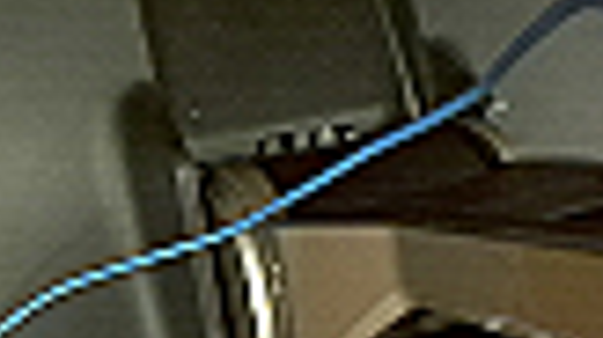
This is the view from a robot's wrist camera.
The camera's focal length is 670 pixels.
What's farther from the viewpoint: point (x=415, y=224) or point (x=562, y=55)? Return JSON.

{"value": "point (x=562, y=55)"}

Do you think point (x=165, y=55) or point (x=224, y=224) is closer to the camera? Return JSON.

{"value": "point (x=224, y=224)"}

quick q: point (x=113, y=209) farther from cam than point (x=393, y=268)? Return JSON.

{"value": true}

From the camera, how far is point (x=231, y=334) (centimeters)? Return JSON.

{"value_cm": 35.4}

Point (x=165, y=55) is how far from point (x=224, y=224) (centimeters)? Return JSON.

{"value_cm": 14.4}

Quick check: how far is point (x=415, y=224) from point (x=231, y=334) (centimeters)? Return JSON.

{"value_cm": 16.1}

